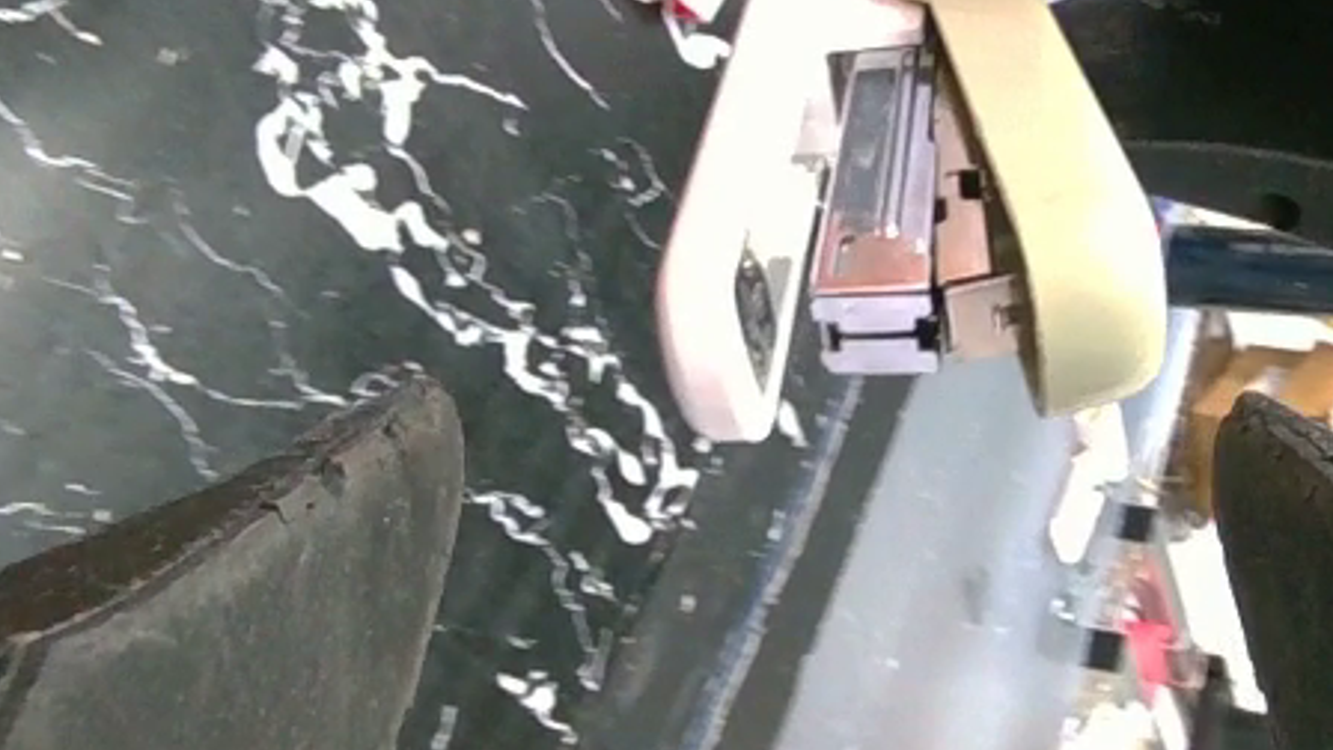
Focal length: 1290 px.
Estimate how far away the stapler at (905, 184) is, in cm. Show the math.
Real span ≈ 5.3 cm
Edge pixels: (684, 204), (1125, 165)
Span in pixels = sqrt((1125 - 684)^2 + (204 - 165)^2) = 443 px
Depth = focal length * real span / span in pixels = 1290 * 5.3 / 443 = 15.4 cm
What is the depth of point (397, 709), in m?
0.128
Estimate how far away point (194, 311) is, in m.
0.292
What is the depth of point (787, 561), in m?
0.536
